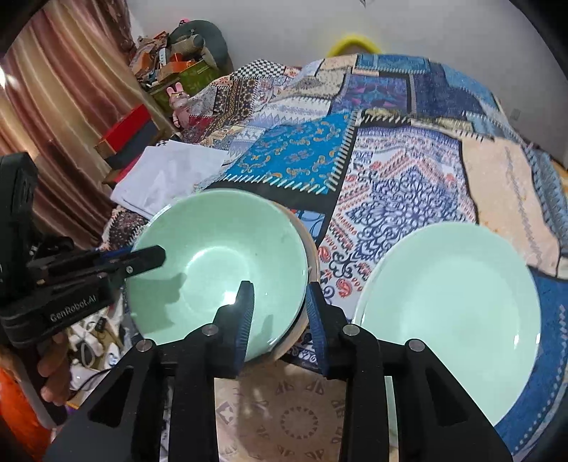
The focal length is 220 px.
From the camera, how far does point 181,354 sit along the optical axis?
63 mm

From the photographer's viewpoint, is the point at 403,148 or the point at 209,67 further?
the point at 209,67

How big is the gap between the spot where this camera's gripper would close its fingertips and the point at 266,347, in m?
0.03

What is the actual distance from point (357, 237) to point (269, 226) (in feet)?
0.31

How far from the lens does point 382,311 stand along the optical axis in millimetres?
141

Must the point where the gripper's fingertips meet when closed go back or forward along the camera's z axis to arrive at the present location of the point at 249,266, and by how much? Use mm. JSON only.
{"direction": "forward", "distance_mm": 34}

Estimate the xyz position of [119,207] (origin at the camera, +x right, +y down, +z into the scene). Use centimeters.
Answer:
(-53.3, -9.6, 59.3)

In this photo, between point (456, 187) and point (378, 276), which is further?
point (456, 187)

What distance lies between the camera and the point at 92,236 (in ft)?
3.82

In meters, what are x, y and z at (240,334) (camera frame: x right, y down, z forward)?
(-0.014, 0.037, 0.077)

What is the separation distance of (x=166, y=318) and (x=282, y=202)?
0.17m

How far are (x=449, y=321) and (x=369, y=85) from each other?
0.64 meters

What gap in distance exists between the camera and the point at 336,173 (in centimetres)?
25.8

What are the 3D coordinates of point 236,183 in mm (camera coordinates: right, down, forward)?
(-56, -72, 294)

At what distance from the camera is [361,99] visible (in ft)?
1.45

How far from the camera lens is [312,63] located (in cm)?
63.9

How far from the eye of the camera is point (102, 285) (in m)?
0.09

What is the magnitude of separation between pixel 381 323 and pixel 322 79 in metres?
0.71

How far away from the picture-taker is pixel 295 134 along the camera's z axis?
0.32 m

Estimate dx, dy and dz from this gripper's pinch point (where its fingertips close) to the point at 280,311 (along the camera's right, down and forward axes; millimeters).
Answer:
(1, 12, 6)

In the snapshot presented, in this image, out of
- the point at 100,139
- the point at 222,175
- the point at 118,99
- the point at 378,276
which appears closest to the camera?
the point at 378,276

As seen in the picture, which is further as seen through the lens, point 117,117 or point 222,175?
point 117,117

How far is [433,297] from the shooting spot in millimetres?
141

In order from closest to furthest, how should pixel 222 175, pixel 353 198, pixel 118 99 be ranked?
1. pixel 353 198
2. pixel 222 175
3. pixel 118 99

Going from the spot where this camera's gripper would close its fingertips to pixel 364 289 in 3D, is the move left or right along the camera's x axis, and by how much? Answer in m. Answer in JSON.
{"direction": "right", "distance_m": 0.063}

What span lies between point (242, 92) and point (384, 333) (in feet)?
3.07

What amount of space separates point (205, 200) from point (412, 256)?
0.563 ft
